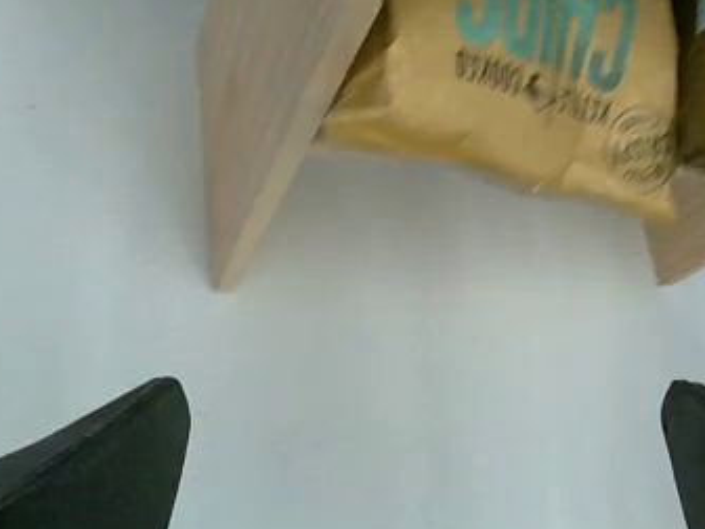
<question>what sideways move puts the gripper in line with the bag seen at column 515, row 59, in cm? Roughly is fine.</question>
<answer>3 centimetres to the right</answer>
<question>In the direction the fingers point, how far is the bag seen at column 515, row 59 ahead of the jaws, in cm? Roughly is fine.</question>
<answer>roughly 24 centimetres</answer>
